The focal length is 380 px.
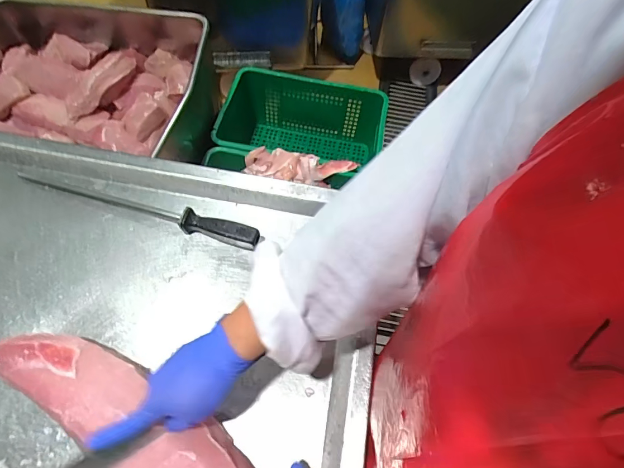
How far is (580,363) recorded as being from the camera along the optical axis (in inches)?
6.54

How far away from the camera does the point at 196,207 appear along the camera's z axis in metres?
0.64

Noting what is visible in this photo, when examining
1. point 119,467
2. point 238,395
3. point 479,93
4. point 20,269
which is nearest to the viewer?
point 479,93

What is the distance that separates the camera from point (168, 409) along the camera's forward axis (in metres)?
0.40

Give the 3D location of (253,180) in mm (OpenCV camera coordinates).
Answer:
(-97, -90, 641)

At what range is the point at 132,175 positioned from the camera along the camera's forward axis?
0.65 metres

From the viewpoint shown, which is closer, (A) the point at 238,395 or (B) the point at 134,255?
(A) the point at 238,395

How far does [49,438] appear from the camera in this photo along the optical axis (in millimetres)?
485

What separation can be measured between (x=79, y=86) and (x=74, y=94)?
0.03 metres

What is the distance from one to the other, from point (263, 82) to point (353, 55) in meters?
1.24

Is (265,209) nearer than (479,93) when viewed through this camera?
No

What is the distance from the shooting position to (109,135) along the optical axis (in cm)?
103.1

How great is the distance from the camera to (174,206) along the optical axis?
63.0 cm

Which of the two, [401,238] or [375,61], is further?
[375,61]

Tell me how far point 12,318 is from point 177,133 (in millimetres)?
684

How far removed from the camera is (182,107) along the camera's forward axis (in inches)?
42.54

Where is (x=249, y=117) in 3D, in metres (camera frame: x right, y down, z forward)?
(-0.236, -0.446, 1.465)

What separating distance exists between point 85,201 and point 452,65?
232.4 cm

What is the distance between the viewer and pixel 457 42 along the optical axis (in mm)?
2097

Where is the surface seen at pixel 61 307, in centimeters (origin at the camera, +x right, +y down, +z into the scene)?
(-36.4, 10.7, 55.8)

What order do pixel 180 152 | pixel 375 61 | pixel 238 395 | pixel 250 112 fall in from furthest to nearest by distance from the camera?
pixel 375 61 → pixel 250 112 → pixel 180 152 → pixel 238 395

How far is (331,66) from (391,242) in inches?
84.20

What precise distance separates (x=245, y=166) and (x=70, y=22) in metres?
0.70
